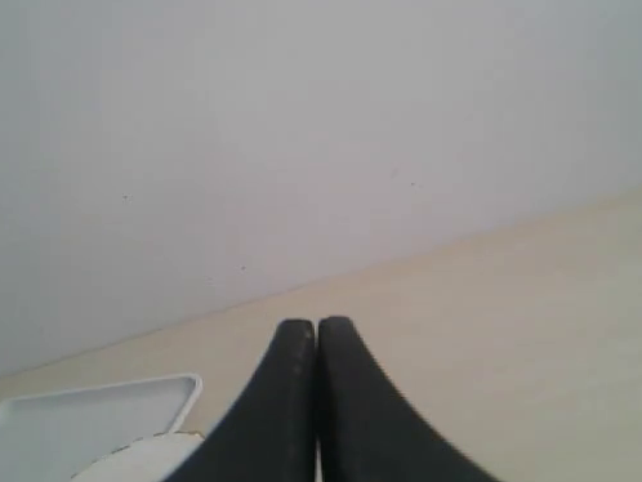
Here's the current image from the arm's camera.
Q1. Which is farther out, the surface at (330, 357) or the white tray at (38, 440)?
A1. white tray at (38, 440)

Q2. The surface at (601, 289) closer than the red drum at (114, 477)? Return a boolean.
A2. False

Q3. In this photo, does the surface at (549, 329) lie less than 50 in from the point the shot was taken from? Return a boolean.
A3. True

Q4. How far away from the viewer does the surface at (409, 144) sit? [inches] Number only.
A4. 26

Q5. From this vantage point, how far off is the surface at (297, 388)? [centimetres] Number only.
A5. 9

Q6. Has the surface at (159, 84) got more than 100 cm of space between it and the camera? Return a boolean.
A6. False

